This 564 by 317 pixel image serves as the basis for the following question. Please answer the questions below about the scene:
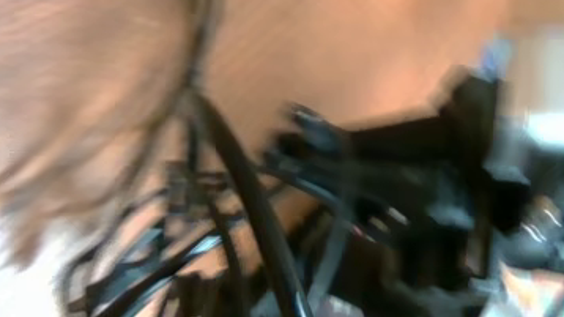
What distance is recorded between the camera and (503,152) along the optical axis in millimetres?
165

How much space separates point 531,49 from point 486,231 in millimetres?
78

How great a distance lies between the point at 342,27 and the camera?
1.463 ft

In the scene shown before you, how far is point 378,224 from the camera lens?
239 mm

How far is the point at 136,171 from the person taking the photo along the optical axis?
314mm

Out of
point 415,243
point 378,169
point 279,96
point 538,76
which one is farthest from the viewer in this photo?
point 279,96

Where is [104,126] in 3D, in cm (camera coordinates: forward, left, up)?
(29.0, 9.7, 1.7)

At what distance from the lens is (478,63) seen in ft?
2.413

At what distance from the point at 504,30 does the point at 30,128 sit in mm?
737

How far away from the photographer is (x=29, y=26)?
9.75 inches

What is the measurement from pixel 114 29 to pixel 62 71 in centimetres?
3.6

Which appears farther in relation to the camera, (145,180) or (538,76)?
(145,180)

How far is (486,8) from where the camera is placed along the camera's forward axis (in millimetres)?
706

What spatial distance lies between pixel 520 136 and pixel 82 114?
21.7 cm

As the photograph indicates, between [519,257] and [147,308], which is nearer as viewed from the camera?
[519,257]

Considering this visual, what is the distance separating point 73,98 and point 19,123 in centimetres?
2.9

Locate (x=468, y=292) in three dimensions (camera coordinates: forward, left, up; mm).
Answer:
(208, -79, -57)

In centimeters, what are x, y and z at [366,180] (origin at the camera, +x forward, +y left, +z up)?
(21.6, -3.6, -1.0)

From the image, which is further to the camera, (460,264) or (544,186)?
(460,264)

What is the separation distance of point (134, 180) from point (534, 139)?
232 mm

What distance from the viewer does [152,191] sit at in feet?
1.076

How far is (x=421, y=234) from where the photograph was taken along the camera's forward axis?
0.744ft

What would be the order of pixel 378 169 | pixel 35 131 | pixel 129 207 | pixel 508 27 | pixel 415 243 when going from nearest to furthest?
pixel 378 169
pixel 415 243
pixel 35 131
pixel 129 207
pixel 508 27
